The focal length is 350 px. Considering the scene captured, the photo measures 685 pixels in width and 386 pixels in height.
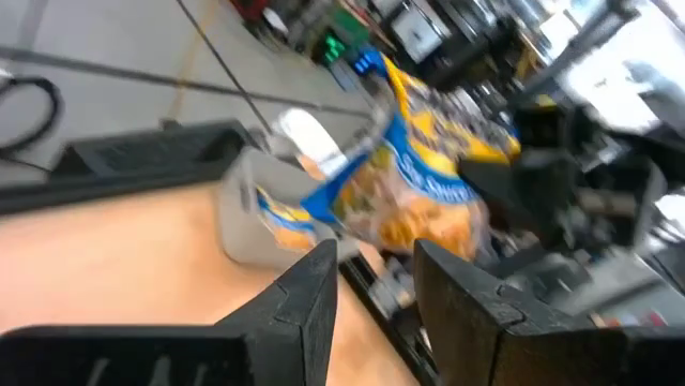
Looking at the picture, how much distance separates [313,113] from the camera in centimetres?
335.3

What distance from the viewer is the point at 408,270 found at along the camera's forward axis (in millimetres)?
761

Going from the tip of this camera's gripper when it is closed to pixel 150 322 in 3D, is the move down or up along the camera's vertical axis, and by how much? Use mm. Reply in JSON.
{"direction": "down", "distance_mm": 96}

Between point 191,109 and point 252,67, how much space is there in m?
1.15

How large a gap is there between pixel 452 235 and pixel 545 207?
73mm

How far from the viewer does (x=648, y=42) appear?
313.4cm

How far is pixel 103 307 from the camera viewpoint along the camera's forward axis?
293 millimetres

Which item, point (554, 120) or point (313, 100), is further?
point (313, 100)

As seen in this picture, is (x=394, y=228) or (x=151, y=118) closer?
(x=394, y=228)

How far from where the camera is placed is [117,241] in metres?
0.34

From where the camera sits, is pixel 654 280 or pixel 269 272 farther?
pixel 654 280

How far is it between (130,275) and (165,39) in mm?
2378

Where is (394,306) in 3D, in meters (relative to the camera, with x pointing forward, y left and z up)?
(0.627, -0.089, -0.198)

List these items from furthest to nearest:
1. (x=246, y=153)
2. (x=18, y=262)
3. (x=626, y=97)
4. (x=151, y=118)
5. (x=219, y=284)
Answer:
(x=626, y=97), (x=151, y=118), (x=246, y=153), (x=219, y=284), (x=18, y=262)

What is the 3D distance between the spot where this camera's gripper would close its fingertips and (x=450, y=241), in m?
0.13

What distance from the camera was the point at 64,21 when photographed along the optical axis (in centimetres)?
163.5

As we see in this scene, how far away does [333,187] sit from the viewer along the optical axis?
0.21 m

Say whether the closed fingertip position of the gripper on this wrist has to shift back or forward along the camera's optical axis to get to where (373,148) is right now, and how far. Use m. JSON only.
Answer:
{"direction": "forward", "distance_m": 0.094}

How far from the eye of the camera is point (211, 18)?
2908mm

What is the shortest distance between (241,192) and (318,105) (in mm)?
3331

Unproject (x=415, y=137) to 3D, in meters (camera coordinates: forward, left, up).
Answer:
(0.205, -0.042, 0.035)

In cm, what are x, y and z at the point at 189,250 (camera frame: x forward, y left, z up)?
(39.5, 17.7, -6.1)

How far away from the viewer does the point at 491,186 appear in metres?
0.23

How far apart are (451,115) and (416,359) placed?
1.592ft

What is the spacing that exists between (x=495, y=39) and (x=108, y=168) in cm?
93.8

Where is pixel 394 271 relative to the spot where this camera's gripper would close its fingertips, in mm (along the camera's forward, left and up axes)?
(605, -91, -136)

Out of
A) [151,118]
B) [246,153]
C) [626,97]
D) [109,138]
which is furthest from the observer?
[626,97]
